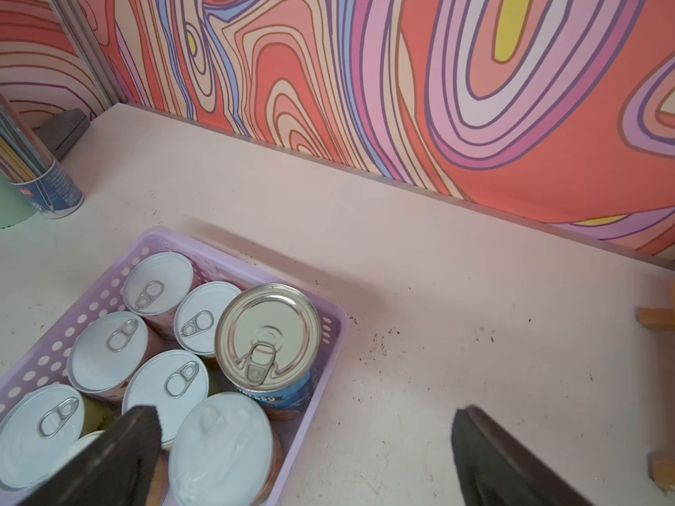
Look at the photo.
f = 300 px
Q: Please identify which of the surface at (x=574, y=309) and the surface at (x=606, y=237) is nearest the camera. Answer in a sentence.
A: Measured from the camera, the closer of the surface at (x=574, y=309) and the surface at (x=606, y=237) is the surface at (x=574, y=309).
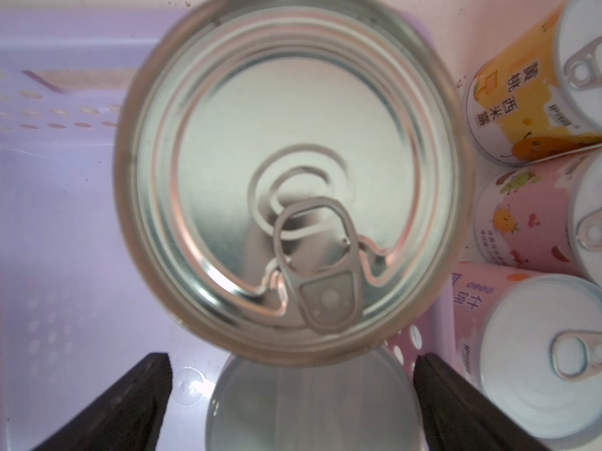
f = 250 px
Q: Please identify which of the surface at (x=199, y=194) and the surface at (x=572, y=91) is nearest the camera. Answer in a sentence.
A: Measured from the camera, the closer of the surface at (x=199, y=194) and the surface at (x=572, y=91) is the surface at (x=199, y=194).
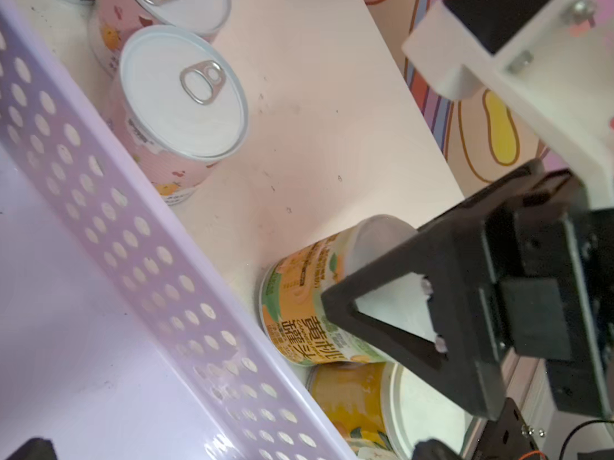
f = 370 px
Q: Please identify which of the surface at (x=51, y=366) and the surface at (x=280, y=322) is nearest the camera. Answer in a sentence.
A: Measured from the camera, the closer of the surface at (x=51, y=366) and the surface at (x=280, y=322) is the surface at (x=51, y=366).
